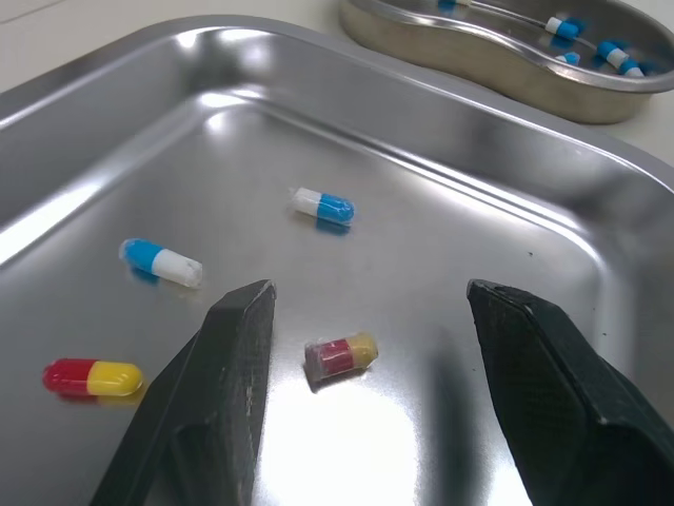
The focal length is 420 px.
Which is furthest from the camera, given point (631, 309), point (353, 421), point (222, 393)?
point (631, 309)

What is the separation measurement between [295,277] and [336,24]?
0.523ft

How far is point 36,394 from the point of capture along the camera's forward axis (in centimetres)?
8.8

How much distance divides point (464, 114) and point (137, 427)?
0.421 feet

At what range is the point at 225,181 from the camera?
136 millimetres

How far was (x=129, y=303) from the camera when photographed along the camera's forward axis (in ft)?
0.342

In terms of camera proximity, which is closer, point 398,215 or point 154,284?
point 154,284

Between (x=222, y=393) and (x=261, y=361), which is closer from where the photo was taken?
(x=222, y=393)

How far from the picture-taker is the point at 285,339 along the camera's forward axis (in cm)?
10.3

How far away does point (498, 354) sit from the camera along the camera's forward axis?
89 millimetres

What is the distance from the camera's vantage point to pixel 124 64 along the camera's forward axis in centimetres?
13.0

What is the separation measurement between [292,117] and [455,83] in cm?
6.1

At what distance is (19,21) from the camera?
0.599 ft

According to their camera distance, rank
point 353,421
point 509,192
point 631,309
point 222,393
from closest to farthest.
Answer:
point 222,393, point 353,421, point 631,309, point 509,192

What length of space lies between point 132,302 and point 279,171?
0.210 feet

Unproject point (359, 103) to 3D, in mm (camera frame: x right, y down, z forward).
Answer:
(8, -55, 151)

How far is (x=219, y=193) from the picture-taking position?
0.433 ft

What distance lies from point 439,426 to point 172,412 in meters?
0.061

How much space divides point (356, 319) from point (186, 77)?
0.109m

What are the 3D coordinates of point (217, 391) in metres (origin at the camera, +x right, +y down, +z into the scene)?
(-0.018, 0.021, 0.063)

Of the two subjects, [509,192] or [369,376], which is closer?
[369,376]

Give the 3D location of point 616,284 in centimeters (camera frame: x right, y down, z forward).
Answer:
(8.4, 0.9, 12.4)

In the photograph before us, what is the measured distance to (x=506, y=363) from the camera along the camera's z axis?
0.085m
